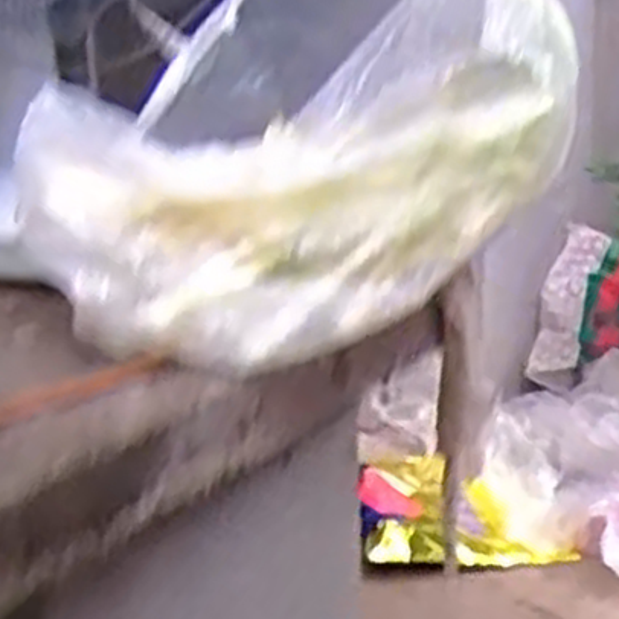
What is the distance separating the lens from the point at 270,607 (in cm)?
67.1

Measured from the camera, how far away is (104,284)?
62.0 cm

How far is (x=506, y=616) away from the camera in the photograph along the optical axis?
1.598 metres

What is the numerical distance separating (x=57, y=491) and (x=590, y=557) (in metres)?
1.356

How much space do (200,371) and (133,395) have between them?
0.038 meters

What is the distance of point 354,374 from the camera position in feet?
2.289

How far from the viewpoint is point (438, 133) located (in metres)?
0.674

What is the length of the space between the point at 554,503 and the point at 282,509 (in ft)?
3.970

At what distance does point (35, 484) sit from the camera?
505 millimetres

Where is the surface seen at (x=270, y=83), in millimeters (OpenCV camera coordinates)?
(-27, -154, 780)

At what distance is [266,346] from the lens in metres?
0.625

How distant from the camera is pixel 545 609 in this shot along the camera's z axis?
162.2 cm

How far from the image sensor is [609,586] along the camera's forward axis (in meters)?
1.650

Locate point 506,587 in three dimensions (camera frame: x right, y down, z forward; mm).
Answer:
(284, 400, 1664)

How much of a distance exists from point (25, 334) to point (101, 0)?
12.57 inches

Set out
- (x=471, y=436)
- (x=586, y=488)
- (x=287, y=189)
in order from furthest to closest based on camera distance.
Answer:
(x=586, y=488)
(x=471, y=436)
(x=287, y=189)

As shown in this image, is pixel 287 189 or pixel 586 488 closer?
pixel 287 189

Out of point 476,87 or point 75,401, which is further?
point 476,87

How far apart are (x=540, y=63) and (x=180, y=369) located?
28.4 cm

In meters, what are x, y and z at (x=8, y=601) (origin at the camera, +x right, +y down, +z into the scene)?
(-0.126, 0.122, 0.500)

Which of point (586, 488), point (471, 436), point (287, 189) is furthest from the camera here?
point (586, 488)

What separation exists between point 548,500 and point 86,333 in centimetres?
128.1

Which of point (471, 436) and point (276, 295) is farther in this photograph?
point (471, 436)
